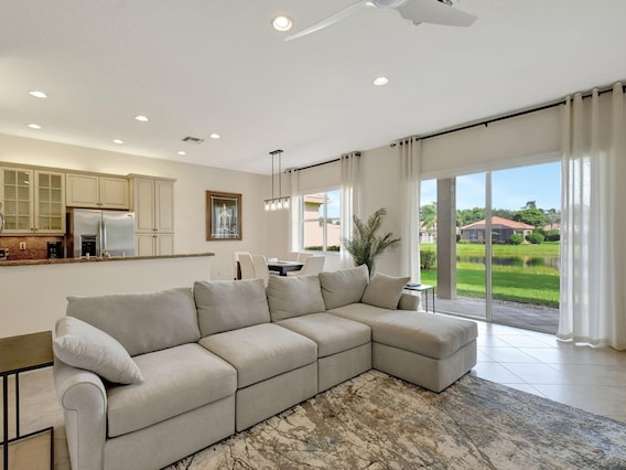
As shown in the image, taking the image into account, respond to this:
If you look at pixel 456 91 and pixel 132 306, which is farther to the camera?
pixel 456 91

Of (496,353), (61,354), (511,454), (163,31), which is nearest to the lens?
(61,354)

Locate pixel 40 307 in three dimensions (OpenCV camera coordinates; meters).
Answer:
(-2.64, 0.70, 2.77)

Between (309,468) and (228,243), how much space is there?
6.18 meters

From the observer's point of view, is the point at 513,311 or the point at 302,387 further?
the point at 513,311

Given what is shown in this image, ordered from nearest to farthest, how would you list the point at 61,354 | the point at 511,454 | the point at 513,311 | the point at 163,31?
the point at 61,354 < the point at 511,454 < the point at 163,31 < the point at 513,311

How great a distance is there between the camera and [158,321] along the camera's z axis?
2.22 m

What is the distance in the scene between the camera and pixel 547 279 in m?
4.23

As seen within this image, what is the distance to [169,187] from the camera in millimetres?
6063

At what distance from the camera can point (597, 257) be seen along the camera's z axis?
11.9 feet

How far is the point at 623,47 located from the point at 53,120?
6554 millimetres

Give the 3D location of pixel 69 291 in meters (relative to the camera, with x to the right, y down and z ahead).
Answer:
(-2.49, 0.58, 2.94)

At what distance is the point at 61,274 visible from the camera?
2.88 m

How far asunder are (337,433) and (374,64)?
3.11m

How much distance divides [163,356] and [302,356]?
1006 mm

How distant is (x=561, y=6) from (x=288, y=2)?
1.96 m

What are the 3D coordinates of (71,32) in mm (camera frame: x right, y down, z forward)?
(-1938, -1616, 2304)

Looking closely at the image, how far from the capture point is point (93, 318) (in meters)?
2.00

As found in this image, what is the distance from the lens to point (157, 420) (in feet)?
5.20

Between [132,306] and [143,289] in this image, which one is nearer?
[132,306]

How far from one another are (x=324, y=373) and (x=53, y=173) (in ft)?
18.2

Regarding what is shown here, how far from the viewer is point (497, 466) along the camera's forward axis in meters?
1.76

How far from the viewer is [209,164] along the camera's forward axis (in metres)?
6.90
